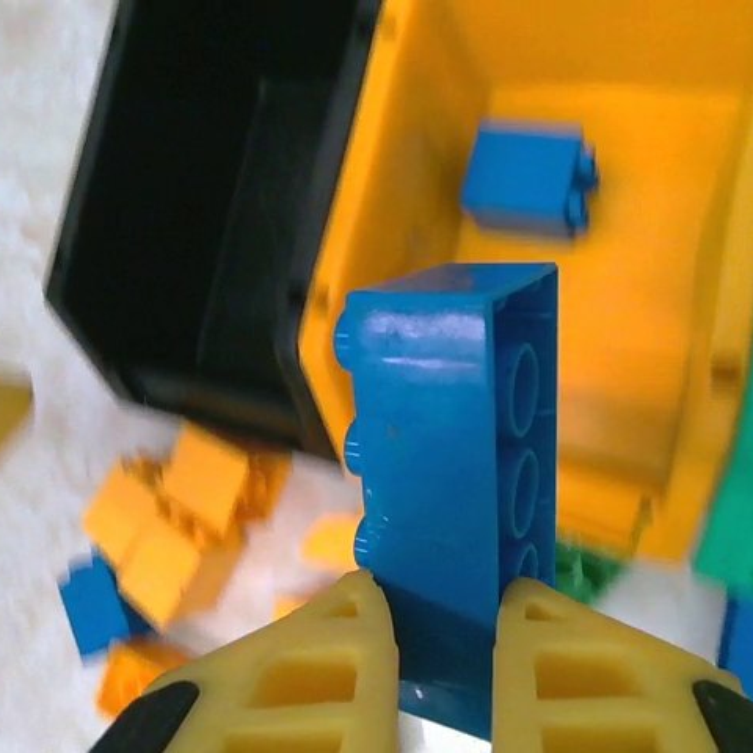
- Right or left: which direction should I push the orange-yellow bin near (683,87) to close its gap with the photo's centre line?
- left
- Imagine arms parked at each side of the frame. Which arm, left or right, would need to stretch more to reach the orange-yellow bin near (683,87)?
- left
